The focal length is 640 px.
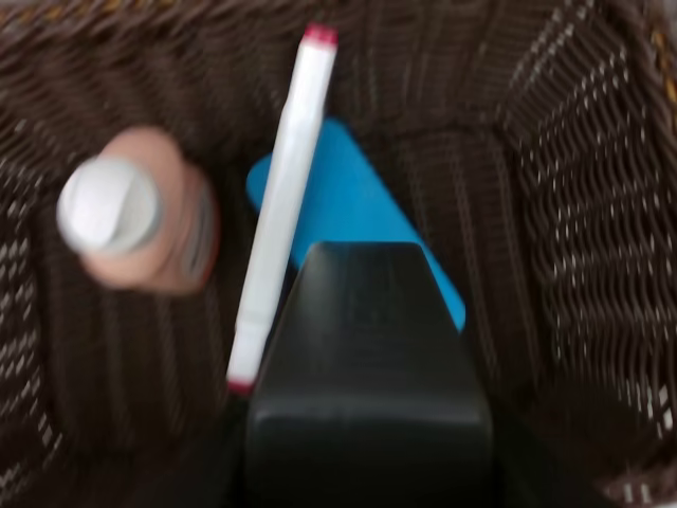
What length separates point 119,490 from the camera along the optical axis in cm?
26.7

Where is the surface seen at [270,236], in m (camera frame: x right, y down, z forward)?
(-0.029, -0.009, 0.256)

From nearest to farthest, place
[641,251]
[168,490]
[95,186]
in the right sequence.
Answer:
[168,490] < [95,186] < [641,251]

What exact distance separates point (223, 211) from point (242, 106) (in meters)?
0.051

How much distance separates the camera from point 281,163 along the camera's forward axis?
244 mm

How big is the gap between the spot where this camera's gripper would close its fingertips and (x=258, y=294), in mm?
150

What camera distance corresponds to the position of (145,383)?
0.982 feet

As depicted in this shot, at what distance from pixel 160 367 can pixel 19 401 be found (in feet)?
0.200

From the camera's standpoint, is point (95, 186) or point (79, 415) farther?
point (79, 415)

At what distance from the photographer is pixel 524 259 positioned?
0.305 metres

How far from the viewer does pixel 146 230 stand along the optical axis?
0.642 ft

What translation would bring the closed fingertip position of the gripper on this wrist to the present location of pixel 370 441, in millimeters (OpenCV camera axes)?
(0, -4, -31)

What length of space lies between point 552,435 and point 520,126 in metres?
0.138

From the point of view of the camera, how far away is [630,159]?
245mm

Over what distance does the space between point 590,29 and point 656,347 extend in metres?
0.122

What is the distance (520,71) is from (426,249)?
0.088 m

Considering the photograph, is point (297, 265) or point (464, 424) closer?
point (464, 424)

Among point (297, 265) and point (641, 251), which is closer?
point (641, 251)

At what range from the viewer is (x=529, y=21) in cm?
25.4

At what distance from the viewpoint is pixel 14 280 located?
29.1 cm

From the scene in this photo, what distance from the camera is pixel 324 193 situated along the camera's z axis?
272mm

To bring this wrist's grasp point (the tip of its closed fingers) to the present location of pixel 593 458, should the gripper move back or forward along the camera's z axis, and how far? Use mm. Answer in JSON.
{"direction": "forward", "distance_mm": 109}

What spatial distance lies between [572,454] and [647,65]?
144 mm

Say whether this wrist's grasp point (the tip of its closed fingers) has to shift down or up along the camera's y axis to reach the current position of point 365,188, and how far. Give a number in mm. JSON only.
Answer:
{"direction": "up", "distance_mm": 60}

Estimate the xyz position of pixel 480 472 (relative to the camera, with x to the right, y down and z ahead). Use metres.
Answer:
(0.020, 0.031, 0.093)

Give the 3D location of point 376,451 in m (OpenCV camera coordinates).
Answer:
(0.005, 0.028, 0.093)

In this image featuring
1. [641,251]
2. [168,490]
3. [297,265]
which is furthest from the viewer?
[297,265]
